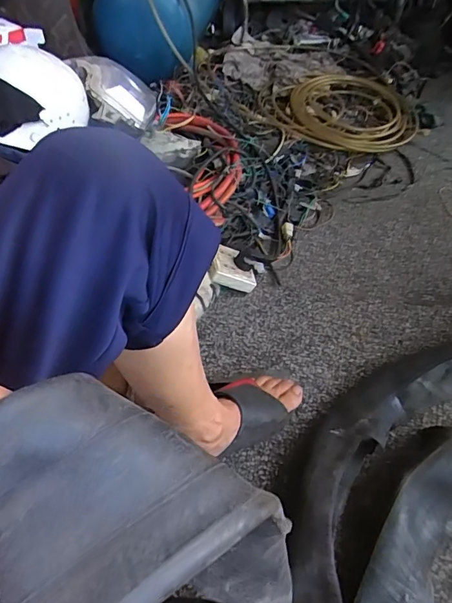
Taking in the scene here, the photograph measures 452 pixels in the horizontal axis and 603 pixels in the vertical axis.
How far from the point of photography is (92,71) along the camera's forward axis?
89.1cm

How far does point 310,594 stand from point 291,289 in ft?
1.545

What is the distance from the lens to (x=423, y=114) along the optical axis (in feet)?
3.986

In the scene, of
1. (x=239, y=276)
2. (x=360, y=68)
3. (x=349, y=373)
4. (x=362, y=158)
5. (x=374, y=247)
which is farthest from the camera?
(x=360, y=68)

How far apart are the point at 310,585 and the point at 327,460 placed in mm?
137

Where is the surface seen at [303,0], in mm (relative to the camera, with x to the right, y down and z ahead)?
(300, -1172, 1666)

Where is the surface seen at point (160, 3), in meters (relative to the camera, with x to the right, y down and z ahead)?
(-0.185, -0.839, 1.205)

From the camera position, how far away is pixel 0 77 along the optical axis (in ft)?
2.405

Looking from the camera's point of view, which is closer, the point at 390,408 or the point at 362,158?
the point at 390,408

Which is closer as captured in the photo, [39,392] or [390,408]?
[39,392]

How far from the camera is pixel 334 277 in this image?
0.804 meters

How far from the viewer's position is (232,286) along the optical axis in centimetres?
75.4

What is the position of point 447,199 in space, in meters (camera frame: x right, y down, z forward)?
(0.501, -0.231, 0.970)

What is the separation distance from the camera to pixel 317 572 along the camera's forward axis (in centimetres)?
45.4

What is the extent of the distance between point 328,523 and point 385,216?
66.5cm

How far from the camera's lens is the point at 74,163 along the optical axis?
24.2cm

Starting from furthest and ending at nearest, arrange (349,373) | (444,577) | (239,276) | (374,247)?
1. (374,247)
2. (239,276)
3. (349,373)
4. (444,577)

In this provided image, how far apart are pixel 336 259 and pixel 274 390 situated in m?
0.339

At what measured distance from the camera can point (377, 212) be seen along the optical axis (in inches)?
37.30

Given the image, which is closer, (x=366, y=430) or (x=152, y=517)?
(x=152, y=517)

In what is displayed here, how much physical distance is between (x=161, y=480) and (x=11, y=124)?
719mm

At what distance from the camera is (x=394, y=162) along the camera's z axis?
1077 millimetres

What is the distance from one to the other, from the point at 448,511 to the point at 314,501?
167 mm
